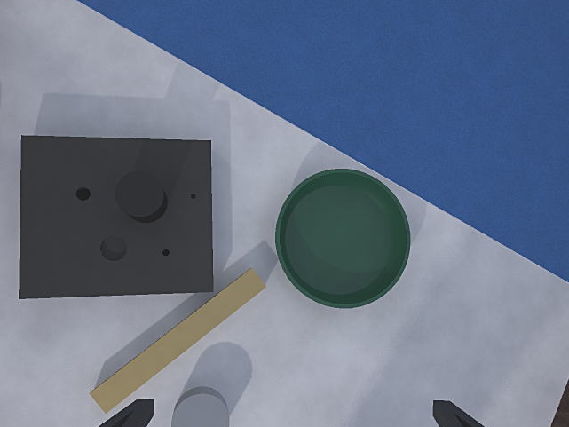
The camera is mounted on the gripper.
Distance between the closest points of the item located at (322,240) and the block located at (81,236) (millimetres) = 56 millimetres
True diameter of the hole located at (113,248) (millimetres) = 22 millimetres
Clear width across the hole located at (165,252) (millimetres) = 6 millimetres
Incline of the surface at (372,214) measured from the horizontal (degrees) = 0 deg
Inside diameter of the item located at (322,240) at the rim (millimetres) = 125 millimetres
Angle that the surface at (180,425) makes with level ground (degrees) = 0 deg
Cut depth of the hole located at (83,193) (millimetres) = 17 millimetres
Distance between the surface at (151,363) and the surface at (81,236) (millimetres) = 124 millimetres
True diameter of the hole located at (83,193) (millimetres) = 12 millimetres
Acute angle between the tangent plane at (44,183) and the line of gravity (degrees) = 90 deg
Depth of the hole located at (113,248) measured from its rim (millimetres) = 5 millimetres
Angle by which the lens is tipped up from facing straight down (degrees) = 12 deg
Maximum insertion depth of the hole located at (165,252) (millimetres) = 9 millimetres
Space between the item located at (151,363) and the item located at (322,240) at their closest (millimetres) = 21 millimetres
